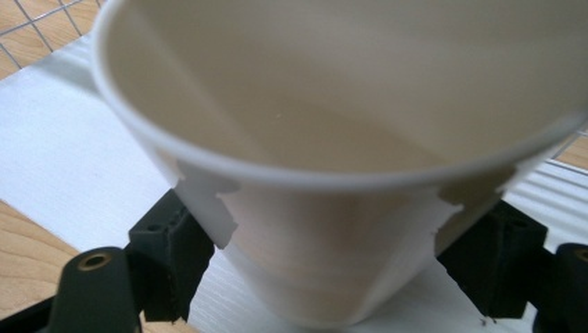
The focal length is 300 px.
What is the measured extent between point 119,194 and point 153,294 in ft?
0.316

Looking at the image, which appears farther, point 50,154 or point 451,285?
point 50,154

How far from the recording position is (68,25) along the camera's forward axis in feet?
0.888

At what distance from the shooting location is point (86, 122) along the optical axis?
0.178 meters

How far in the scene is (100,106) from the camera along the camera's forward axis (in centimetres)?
18.7

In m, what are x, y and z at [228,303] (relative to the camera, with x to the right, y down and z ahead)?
(-0.026, 0.054, 0.119)

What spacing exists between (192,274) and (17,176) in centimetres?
14.3

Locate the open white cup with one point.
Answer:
(333,172)

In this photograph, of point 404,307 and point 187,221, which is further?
point 404,307

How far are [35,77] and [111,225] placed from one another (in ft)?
0.473

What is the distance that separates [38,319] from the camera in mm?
58

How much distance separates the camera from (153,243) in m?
0.066

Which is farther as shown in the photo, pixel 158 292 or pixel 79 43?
pixel 79 43

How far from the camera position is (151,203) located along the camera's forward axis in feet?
0.475

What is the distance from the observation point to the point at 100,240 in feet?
0.437

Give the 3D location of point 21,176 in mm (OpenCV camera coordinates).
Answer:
(-141, 6, 155)

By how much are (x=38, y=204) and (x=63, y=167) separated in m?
0.023

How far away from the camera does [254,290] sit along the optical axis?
0.370ft
